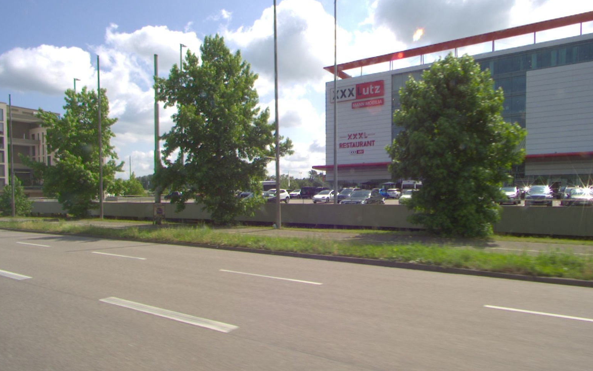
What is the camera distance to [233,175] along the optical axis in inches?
837

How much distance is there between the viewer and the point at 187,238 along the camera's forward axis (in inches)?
562

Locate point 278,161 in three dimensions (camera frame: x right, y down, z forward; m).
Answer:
(-0.83, -1.09, 18.29)

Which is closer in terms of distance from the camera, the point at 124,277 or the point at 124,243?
the point at 124,277

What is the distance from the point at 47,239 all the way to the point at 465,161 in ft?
58.0

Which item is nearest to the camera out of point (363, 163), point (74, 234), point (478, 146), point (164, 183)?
point (478, 146)

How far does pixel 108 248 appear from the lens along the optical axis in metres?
13.3

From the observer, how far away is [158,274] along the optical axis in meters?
8.37

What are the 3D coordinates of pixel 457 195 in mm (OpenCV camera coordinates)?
(5860, 330, 13289)

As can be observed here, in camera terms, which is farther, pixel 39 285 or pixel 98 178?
pixel 98 178

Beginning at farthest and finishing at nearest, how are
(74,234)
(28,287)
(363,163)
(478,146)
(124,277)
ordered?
(363,163)
(74,234)
(478,146)
(124,277)
(28,287)

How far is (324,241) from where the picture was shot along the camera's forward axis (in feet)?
38.1

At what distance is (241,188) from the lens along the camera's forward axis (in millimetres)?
25198

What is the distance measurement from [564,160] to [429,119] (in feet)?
195

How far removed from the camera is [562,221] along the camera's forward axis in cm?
1658

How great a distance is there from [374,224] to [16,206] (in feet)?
116

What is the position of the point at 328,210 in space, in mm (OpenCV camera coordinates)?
(2053, 1519, 23949)

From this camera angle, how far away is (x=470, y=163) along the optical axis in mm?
13310

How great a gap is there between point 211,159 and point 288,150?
13.9 feet

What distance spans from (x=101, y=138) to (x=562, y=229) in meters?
29.2

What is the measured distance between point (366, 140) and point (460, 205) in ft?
221

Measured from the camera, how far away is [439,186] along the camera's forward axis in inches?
525

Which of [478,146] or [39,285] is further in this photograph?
[478,146]
